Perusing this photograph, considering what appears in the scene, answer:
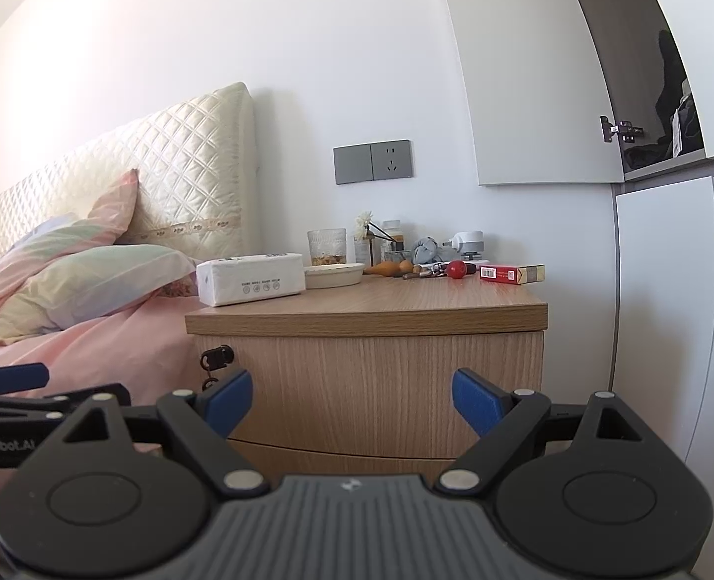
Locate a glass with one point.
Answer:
[326,246]

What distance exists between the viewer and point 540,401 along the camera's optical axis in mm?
84

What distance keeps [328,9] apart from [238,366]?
0.871 meters

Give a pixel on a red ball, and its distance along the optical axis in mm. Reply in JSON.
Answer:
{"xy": [457, 268], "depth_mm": 552}

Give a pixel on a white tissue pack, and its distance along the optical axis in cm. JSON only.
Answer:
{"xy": [252, 279], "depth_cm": 46.7}

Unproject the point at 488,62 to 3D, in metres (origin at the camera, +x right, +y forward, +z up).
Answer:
(0.292, 0.667, 0.502)

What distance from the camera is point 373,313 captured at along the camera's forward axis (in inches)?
13.76

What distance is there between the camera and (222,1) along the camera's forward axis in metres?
0.786

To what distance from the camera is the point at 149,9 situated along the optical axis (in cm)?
83.3

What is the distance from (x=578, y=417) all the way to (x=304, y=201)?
0.804m

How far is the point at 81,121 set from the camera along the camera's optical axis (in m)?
0.935

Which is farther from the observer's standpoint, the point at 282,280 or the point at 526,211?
the point at 526,211

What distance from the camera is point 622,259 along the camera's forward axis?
0.663m

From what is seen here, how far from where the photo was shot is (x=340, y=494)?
5.4 cm

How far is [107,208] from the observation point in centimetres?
69.5

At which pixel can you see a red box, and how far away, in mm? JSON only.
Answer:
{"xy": [510, 273], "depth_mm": 446}

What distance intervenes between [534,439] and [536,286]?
0.757 metres

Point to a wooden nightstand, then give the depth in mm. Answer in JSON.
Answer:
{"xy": [367, 316], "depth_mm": 352}

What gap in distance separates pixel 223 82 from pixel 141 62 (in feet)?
1.233

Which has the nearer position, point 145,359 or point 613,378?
point 145,359

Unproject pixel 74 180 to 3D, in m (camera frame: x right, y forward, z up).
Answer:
(-0.844, 0.830, 0.327)

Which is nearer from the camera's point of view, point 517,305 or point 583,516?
point 583,516
